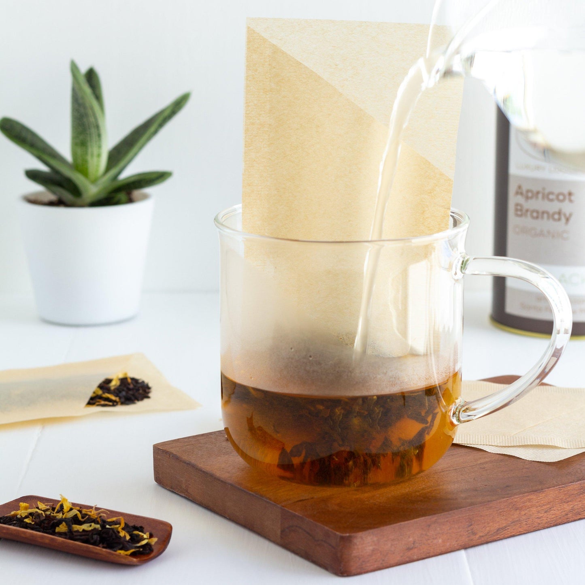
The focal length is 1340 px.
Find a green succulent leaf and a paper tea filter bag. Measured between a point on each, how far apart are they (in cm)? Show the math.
Green succulent leaf: at (87, 128), depth: about 73.4 cm
Paper tea filter bag: at (339, 178), depth: about 45.2 cm
Difference in the image plane: about 13.8 cm
Depth difference = 73.4 - 45.2 = 28.2 cm
Distance = sqrt(difference in the image plane^2 + depth difference^2) = sqrt(13.8^2 + 28.2^2) = 31.4 cm
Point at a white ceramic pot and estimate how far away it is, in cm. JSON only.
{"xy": [86, 259], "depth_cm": 73.9}
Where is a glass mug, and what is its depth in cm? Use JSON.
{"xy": [341, 383], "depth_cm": 42.6}
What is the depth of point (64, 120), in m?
0.811
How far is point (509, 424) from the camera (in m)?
0.507
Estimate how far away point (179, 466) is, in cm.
47.5
